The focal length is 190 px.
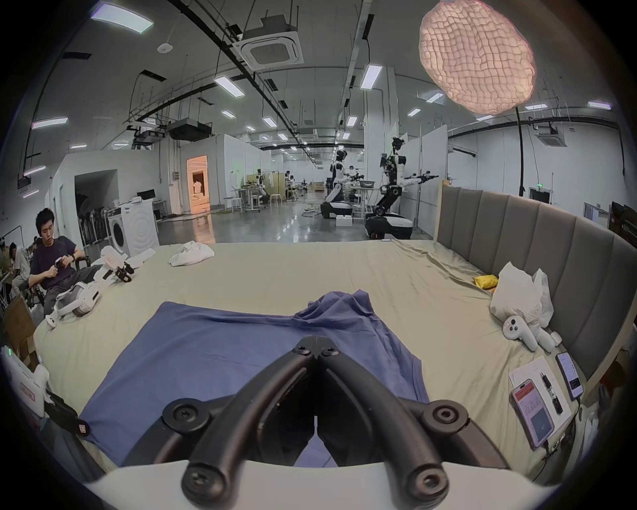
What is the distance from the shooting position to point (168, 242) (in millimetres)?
3055

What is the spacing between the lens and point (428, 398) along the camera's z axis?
221mm

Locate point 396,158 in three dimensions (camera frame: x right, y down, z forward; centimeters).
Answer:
(102.1, -126.1, 212.4)

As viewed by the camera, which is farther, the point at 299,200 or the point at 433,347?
the point at 299,200

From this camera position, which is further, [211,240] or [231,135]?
[231,135]

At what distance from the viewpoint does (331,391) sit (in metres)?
0.071

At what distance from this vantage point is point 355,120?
18.174 feet

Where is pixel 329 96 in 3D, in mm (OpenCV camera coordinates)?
(373, -5694, 5202)

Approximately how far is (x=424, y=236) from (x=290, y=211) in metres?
3.588

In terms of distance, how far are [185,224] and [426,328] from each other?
5.730m

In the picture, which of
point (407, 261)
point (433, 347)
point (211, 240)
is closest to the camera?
point (433, 347)

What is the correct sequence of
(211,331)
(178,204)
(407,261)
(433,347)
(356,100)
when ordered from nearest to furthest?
(433,347), (211,331), (407,261), (356,100), (178,204)

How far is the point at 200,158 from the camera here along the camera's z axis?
563.8cm

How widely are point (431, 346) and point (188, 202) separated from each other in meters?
7.987

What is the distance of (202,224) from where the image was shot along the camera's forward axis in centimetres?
423.2

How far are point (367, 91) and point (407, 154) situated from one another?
320.7cm

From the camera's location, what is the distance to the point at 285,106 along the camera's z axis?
5.783 m

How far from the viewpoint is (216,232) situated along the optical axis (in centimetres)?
350.1

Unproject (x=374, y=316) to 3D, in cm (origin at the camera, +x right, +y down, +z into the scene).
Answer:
(13.5, 14.9, 43.2)

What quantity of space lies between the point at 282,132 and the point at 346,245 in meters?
7.453

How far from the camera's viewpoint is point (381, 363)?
303 mm

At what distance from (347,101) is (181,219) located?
6776 millimetres
